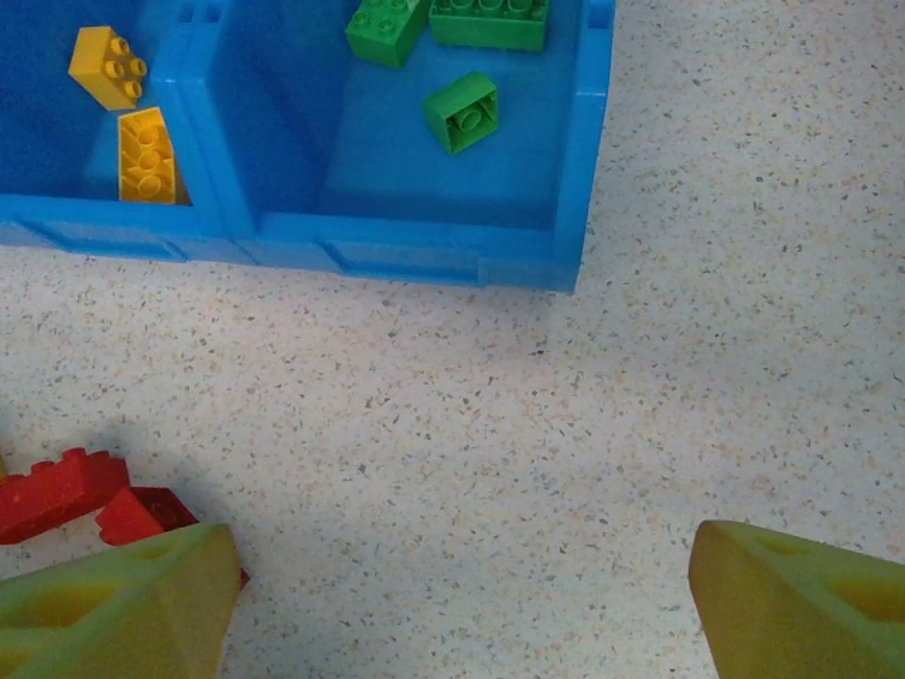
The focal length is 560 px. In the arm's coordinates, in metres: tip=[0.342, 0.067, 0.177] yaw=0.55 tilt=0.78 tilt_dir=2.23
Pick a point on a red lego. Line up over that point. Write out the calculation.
Red lego: at (61, 491)
Where the gripper would land: (498, 533)
Offset right in the image ≈ -0.194 m
Offset up in the image ≈ 0.018 m
Image right, in the arm's axes = (cos(yaw), sin(yaw)) = (cos(0.55), sin(0.55)) = (0.853, 0.523)
Image up, in the arm's axes = (-sin(yaw), cos(yaw)) = (-0.523, 0.853)
Move = offset right * image right + offset up * image up = -0.194 * (0.853, 0.523) + 0.018 * (-0.523, 0.853) = (-0.175, -0.086) m
Target = tip + move = (0.342, 0.067) + (-0.175, -0.086) = (0.167, -0.019) m
Distance to move = sqrt((-0.175)^2 + (-0.086)^2) = 0.195 m
Lined up already (within 0.02 m)? 0.195 >= 0.02, so no
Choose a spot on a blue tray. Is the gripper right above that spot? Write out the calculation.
Blue tray: at (316, 169)
Where the gripper would land: (498, 533)
Offset right in the image ≈ -0.091 m
Offset up in the image ≈ 0.185 m
Image right, in the arm's axes = (cos(yaw), sin(yaw)) = (cos(0.55), sin(0.55)) = (0.853, 0.523)
Image up, in the arm's axes = (-sin(yaw), cos(yaw)) = (-0.523, 0.853)
Move = offset right * image right + offset up * image up = -0.091 * (0.853, 0.523) + 0.185 * (-0.523, 0.853) = (-0.174, 0.110) m
Target = tip + move = (0.342, 0.067) + (-0.174, 0.110) = (0.168, 0.177) m
Distance to move = sqrt((-0.174)^2 + 0.110^2) = 0.206 m
Lined up (within 0.02 m)? 0.206 >= 0.02, so no
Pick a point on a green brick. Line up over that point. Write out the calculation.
Green brick: at (511, 24)
Where the gripper would land: (498, 533)
Offset right in the image ≈ 0.016 m
Offset up in the image ≈ 0.261 m
Image right, in the arm's axes = (cos(yaw), sin(yaw)) = (cos(0.55), sin(0.55)) = (0.853, 0.523)
Image up, in the arm's axes = (-sin(yaw), cos(yaw)) = (-0.523, 0.853)
Move = offset right * image right + offset up * image up = 0.016 * (0.853, 0.523) + 0.261 * (-0.523, 0.853) = (-0.123, 0.231) m
Target = tip + move = (0.342, 0.067) + (-0.123, 0.231) = (0.219, 0.298) m
Distance to move = sqrt((-0.123)^2 + 0.231^2) = 0.262 m
Lined up already (within 0.02 m)? 0.262 >= 0.02, so no
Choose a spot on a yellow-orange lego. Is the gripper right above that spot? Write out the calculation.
Yellow-orange lego: at (105, 67)
Where the gripper would land: (498, 533)
Offset right in the image ≈ -0.212 m
Offset up in the image ≈ 0.249 m
Image right, in the arm's axes = (cos(yaw), sin(yaw)) = (cos(0.55), sin(0.55)) = (0.853, 0.523)
Image up, in the arm's axes = (-sin(yaw), cos(yaw)) = (-0.523, 0.853)
Move = offset right * image right + offset up * image up = -0.212 * (0.853, 0.523) + 0.249 * (-0.523, 0.853) = (-0.311, 0.102) m
Target = tip + move = (0.342, 0.067) + (-0.311, 0.102) = (0.031, 0.169) m
Distance to move = sqrt((-0.311)^2 + 0.102^2) = 0.327 m
Lined up (within 0.02 m)? 0.327 >= 0.02, so no
